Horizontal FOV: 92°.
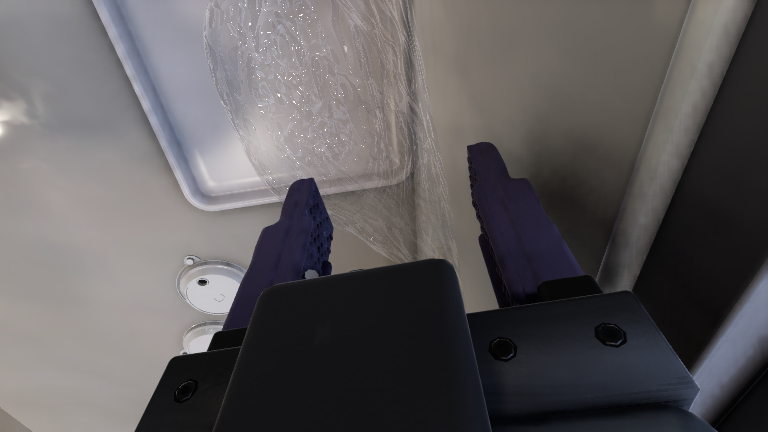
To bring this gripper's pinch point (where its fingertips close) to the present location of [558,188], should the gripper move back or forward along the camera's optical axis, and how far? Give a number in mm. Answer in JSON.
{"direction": "back", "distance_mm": 26}

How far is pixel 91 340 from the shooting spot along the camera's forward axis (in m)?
0.526

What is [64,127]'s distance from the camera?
0.361 meters

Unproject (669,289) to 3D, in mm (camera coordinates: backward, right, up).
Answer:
(-93, 71, -18)

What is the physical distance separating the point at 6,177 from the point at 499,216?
1.634ft

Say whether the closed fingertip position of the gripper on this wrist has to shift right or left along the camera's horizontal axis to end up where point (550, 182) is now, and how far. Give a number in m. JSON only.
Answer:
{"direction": "right", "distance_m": 0.056}

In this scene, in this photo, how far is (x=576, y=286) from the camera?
0.082 metres

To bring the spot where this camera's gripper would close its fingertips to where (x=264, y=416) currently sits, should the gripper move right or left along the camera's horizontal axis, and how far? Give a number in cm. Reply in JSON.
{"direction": "left", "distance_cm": 1.8}

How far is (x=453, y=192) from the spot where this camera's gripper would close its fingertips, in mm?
126

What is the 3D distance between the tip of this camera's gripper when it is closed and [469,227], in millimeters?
105

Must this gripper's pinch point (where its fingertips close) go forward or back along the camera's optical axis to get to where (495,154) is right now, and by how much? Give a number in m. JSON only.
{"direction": "back", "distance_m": 0.023}

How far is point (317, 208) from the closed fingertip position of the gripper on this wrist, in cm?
3.3

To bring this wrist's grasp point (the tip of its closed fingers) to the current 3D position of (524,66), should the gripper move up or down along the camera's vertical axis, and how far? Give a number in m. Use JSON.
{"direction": "up", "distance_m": 0.046}

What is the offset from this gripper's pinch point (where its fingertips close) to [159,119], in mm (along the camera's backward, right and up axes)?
(-197, -217, 80)

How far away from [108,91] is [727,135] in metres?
0.435

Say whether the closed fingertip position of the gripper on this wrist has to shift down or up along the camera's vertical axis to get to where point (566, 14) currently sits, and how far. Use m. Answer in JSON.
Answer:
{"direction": "up", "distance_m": 0.049}

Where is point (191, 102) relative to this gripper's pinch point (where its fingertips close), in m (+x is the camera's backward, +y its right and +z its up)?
(-0.202, -0.189, 0.098)

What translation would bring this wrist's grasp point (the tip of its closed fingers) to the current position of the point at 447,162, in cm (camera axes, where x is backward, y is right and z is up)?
(-12.1, 4.3, 2.9)

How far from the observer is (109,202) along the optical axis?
411mm
